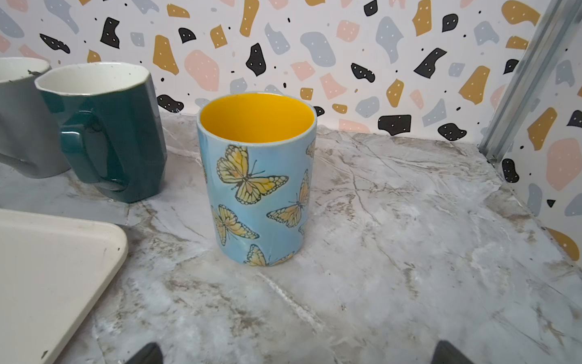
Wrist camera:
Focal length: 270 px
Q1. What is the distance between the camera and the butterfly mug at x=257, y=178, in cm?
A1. 17.7

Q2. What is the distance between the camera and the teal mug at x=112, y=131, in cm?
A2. 23.9

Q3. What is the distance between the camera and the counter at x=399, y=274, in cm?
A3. 23.5

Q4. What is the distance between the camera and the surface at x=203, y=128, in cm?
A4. 17.8

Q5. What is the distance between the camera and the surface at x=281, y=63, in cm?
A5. 45.1

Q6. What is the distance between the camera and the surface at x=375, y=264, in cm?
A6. 24.2

